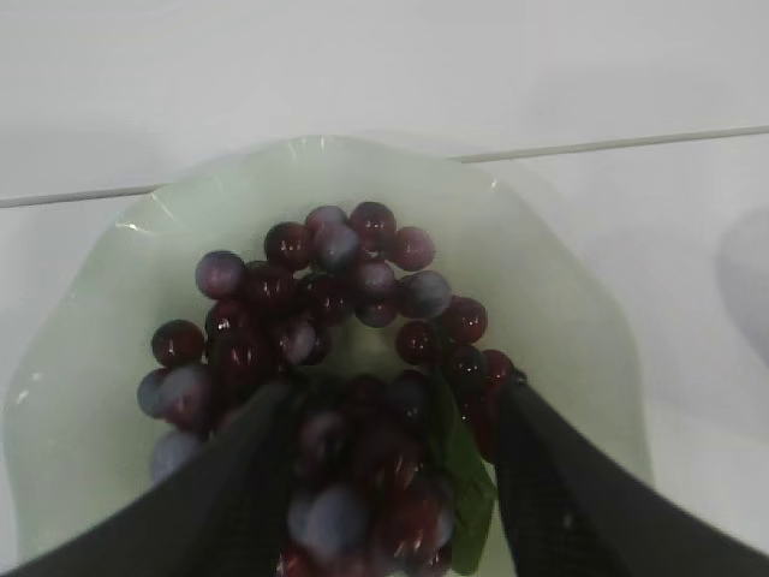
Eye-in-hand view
how much to move the arm left or right and up or down so it lines up with the pale green plate @ (78, 435)
Give it in m.
0.110 m left and 0.056 m down to line up with the pale green plate @ (78, 435).
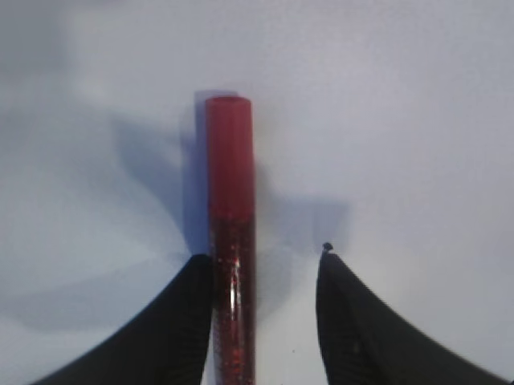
how much to move the arm left or right and up or down so it lines up with the red glitter glue tube @ (229, 112)
Give it in m.
0.010 m left and 0.053 m up to line up with the red glitter glue tube @ (229, 112).
